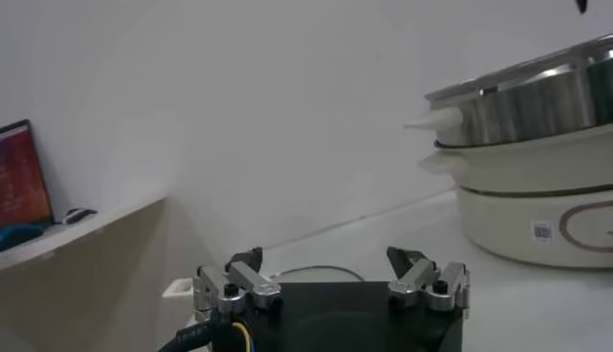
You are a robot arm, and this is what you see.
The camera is 23 cm above the table.
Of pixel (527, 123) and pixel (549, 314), pixel (549, 314) is lower.
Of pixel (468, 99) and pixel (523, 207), pixel (468, 99) is higher.
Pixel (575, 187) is 9 cm above the table.
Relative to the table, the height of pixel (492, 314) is 0 cm.
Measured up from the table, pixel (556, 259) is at 2 cm.
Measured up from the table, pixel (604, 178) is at 10 cm.
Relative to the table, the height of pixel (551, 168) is 12 cm.
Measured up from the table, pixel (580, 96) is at 18 cm.
